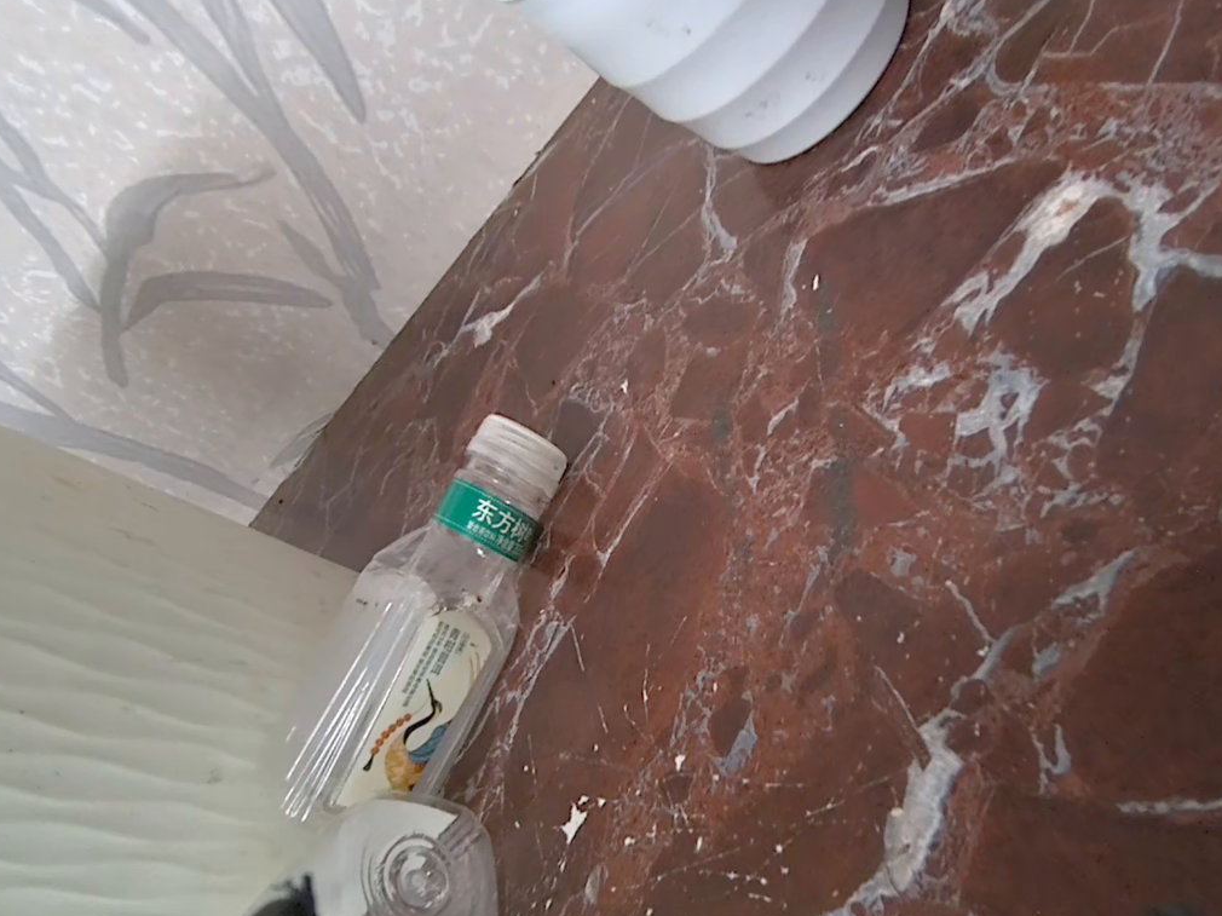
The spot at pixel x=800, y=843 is 0.0 inches above the table.
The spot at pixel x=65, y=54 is 8.8 inches above the table.
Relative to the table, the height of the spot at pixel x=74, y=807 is 4.6 inches.
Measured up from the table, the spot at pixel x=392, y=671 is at 1.9 inches.
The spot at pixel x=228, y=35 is 6.5 inches above the table.
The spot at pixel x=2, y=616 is 6.2 inches above the table.
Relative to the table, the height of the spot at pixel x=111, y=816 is 4.1 inches.
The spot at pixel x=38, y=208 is 8.1 inches above the table.
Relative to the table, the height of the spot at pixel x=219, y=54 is 6.4 inches.
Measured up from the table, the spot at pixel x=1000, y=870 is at 0.0 inches.
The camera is 7.4 inches above the table.
